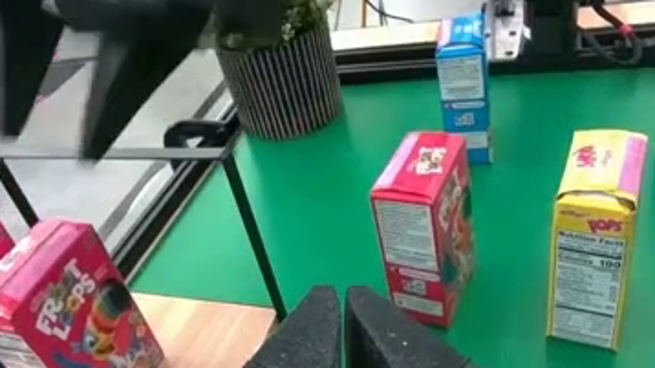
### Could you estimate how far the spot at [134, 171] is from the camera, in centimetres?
243.6 cm, roughly.

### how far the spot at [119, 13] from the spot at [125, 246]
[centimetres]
Around 37.4 cm, point to point.

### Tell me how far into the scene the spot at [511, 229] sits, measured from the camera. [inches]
About 19.6 in.

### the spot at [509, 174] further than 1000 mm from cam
no

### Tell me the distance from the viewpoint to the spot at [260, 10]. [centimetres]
Its depth is about 23.6 cm.

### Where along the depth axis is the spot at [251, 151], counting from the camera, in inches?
The spot at [251, 151] sits about 27.3 in away.

